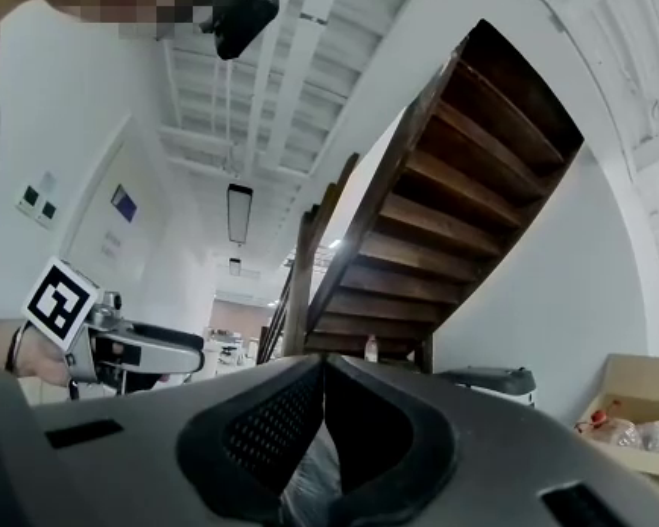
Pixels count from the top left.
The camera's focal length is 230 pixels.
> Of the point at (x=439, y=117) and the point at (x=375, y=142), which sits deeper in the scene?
the point at (x=375, y=142)
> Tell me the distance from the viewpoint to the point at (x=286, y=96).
91.3 cm
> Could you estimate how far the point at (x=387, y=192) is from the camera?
104.4 cm
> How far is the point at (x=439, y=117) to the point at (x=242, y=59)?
110.8 cm
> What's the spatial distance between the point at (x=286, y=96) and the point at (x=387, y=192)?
67.5 cm
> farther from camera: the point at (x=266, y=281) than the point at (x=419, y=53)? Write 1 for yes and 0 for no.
1
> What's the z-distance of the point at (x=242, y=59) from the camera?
95.4 cm
